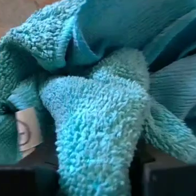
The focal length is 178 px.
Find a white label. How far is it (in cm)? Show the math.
Pixel: (26, 133)
Edges: (17, 134), (40, 129)
Size in the image = √((40 - 17)² + (134 - 129)²) = 24 px
Real size ≈ 1.2 cm
Depth = focal length · real size / size in the image = 178 · 1.2 / 24 = 8.9 cm
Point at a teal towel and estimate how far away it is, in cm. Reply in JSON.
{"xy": [98, 125], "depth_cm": 6.4}
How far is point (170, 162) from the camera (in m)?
0.060
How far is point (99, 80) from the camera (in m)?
0.078
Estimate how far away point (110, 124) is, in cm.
6.4
